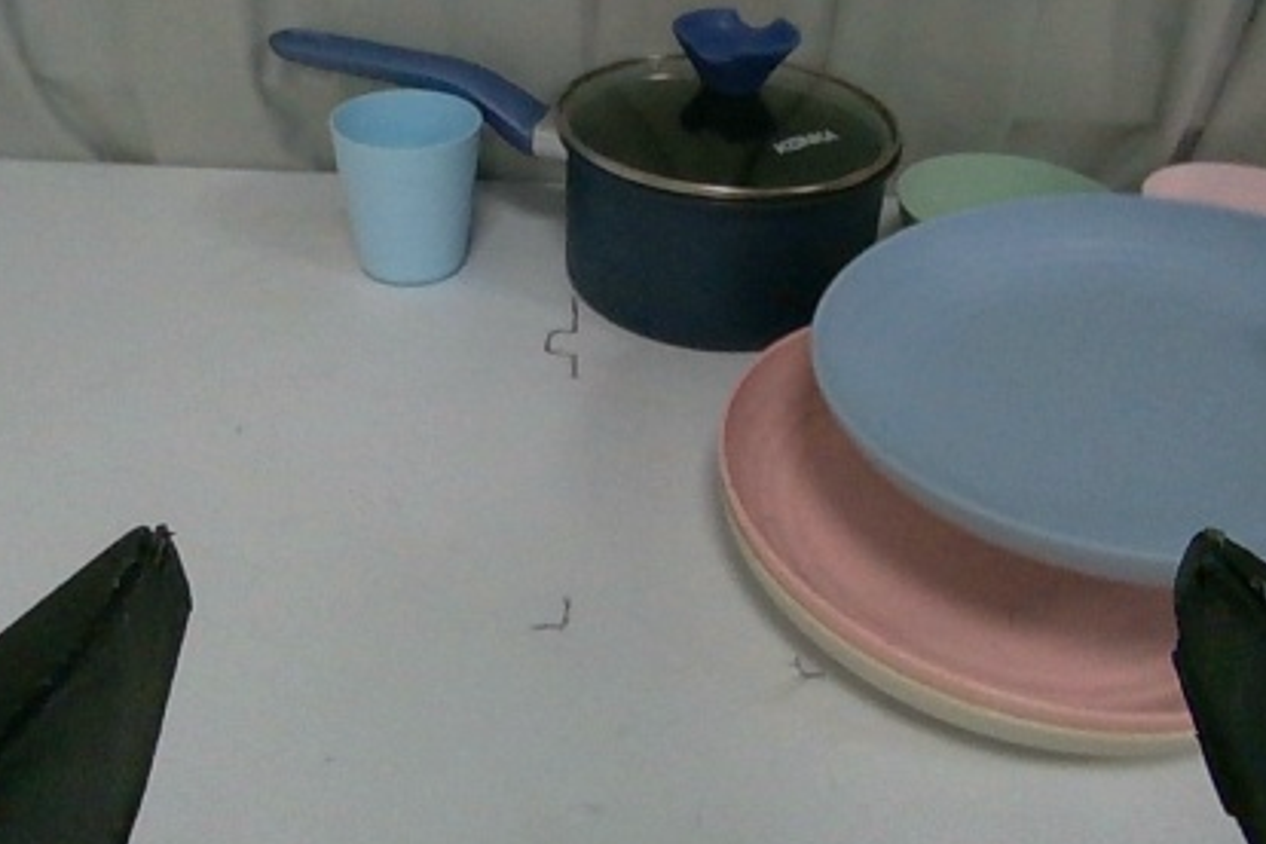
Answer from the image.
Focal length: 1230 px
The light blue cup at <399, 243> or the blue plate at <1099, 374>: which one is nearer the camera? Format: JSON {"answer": "blue plate"}
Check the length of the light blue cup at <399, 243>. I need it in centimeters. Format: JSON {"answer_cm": 10.2}
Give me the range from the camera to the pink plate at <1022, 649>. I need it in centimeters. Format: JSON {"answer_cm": 41.4}
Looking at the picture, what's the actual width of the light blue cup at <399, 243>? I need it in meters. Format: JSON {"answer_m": 0.064}
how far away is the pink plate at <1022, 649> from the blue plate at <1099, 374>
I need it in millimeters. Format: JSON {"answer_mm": 103}
